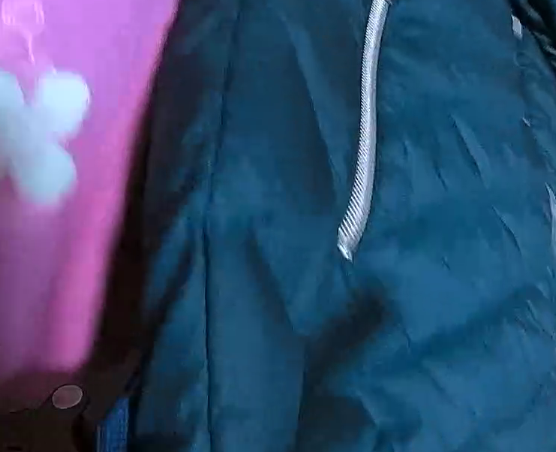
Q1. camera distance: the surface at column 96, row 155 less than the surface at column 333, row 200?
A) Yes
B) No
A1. A

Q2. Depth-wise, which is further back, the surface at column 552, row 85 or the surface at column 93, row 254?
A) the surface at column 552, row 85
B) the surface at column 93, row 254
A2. A

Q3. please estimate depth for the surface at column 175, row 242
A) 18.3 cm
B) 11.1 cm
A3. B

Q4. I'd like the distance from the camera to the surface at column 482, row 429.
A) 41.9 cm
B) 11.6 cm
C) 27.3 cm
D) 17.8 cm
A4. D

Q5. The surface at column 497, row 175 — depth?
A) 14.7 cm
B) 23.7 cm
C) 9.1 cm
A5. B

